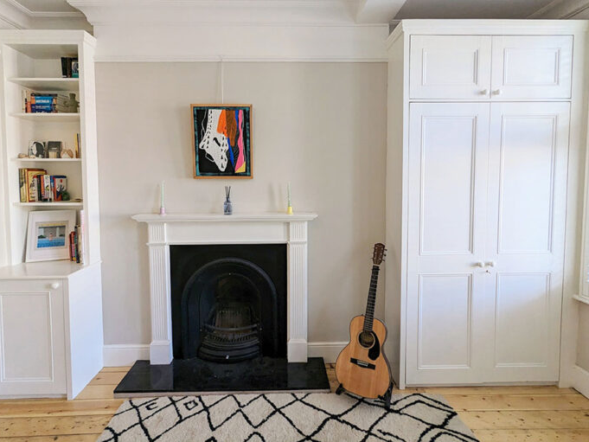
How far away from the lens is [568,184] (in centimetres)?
263

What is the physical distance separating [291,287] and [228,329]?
60 cm

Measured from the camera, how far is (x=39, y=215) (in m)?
2.84

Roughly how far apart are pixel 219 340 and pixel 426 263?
1628 mm

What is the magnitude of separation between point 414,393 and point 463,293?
0.74m

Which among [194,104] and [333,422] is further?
[194,104]

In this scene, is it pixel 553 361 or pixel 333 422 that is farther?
pixel 553 361

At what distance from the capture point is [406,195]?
2.60 m

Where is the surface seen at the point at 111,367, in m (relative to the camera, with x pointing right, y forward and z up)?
(-1.42, 2.97, -1.13)

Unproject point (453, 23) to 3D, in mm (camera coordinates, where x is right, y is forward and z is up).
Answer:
(1009, 2492, 1252)

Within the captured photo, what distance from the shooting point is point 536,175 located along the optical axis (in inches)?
103

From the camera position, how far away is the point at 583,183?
8.61ft

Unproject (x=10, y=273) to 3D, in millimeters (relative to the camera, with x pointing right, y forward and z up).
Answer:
(-1847, 2478, -343)

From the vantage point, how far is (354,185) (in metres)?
2.98

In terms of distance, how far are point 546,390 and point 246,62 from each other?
10.3ft

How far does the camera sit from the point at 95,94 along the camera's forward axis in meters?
2.84

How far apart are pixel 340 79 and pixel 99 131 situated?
1.84 metres

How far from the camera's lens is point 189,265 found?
114 inches

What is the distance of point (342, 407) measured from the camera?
2429 mm

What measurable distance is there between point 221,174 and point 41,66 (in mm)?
1612
